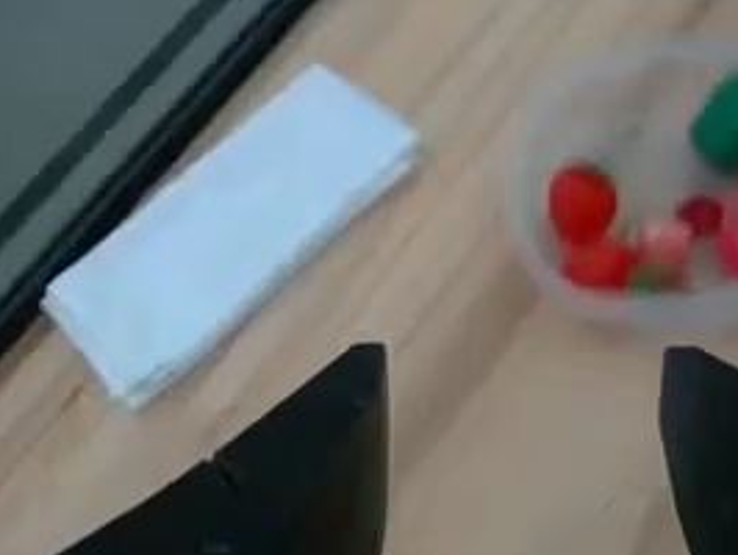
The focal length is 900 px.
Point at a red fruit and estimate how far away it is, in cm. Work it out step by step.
Pixel: (584, 192)
Endpoints: (547, 203), (617, 203)
Apparent span = 617 - 547 = 70 px
Real span: about 3.7 cm
Distance from the camera = focal length * real span / apparent span = 900 * 3.7 / 70 = 47.6 cm
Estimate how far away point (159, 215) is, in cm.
57.6
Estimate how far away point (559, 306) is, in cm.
49.3
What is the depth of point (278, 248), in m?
0.54
